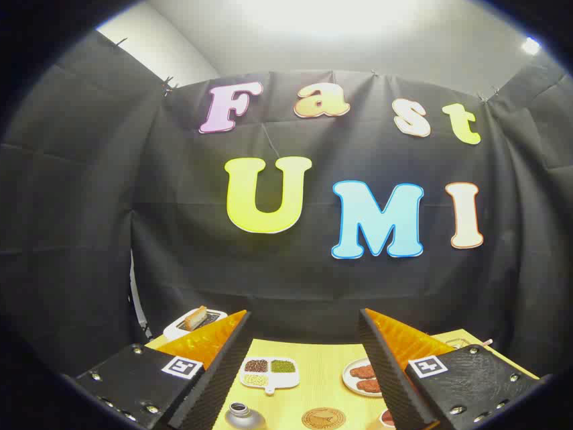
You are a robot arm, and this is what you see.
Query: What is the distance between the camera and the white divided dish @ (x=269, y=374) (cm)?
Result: approximately 40 cm
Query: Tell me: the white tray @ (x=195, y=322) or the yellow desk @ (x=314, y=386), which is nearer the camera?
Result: the yellow desk
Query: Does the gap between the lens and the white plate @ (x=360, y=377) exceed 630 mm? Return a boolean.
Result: false
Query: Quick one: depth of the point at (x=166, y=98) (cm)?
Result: approximately 88 cm
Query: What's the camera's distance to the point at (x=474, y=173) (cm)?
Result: approximately 64 cm
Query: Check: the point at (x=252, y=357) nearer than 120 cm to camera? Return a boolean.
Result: true
